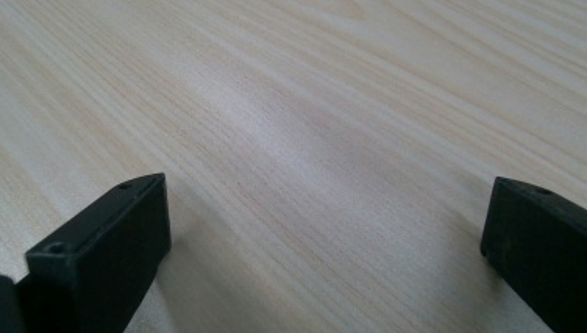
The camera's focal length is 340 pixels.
Verify: the point at x=528, y=264 has smaller depth from the camera than the point at x=419, y=285. (Y/N) Y.
depth from camera for the point at x=252, y=243 9.9 centimetres.
What's the depth to the point at x=464, y=277? 9.5 centimetres.
is the camera less than 4 centimetres away from the point at x=184, y=315
(Y/N) N.
how far away is the point at x=252, y=100 from the camera in this shot 12.2 centimetres.
Can you tell if the point at x=501, y=17 is more than 8 centimetres away from the camera? (Y/N) Y.
